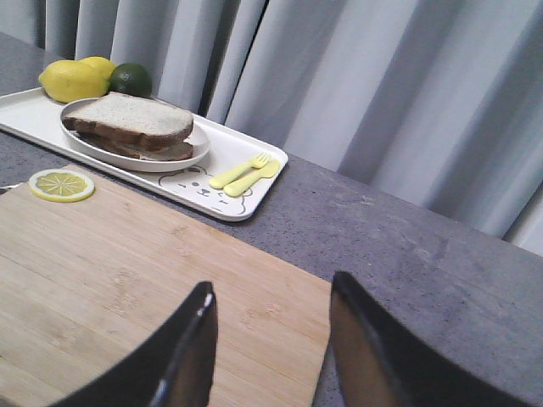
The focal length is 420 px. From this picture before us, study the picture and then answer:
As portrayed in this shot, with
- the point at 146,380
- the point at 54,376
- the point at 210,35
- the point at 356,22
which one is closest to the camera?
the point at 146,380

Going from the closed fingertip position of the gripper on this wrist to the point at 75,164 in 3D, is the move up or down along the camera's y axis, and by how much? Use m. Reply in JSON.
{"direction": "up", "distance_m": 0.066}

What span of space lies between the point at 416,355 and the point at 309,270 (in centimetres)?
39.1

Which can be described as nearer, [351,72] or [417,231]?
[417,231]

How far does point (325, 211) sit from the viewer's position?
0.591 metres

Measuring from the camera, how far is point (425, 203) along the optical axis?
725 millimetres

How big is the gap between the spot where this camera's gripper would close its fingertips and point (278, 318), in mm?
249

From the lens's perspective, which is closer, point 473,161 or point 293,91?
point 473,161

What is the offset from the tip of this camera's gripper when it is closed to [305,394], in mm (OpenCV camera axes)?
(23, 110, 180)

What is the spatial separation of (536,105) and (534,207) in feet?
0.527

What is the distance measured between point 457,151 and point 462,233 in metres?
0.132

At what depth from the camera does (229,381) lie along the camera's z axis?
0.944 feet

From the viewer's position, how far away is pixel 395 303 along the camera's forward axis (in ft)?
1.488

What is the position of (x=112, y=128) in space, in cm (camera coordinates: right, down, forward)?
(-19.0, -7.9, 50.9)

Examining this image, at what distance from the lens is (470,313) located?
1.577 ft

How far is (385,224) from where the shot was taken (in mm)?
614

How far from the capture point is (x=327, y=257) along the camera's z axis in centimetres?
49.3

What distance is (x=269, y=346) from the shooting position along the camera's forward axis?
1.067 feet

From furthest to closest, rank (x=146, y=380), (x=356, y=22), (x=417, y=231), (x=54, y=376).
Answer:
(x=356, y=22) > (x=417, y=231) > (x=54, y=376) > (x=146, y=380)

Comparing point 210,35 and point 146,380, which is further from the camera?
point 210,35

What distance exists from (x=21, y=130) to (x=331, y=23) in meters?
0.489

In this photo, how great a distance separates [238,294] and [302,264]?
118 millimetres

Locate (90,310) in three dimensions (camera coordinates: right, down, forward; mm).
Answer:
(-130, 85, 307)

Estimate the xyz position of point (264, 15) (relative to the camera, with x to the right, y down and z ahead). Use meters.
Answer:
(-0.008, -0.288, 0.680)

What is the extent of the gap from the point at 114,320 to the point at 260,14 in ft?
1.805

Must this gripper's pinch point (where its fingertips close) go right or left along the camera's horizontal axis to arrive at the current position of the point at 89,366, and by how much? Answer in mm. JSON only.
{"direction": "left", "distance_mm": 118}

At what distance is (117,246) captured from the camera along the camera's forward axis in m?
0.374
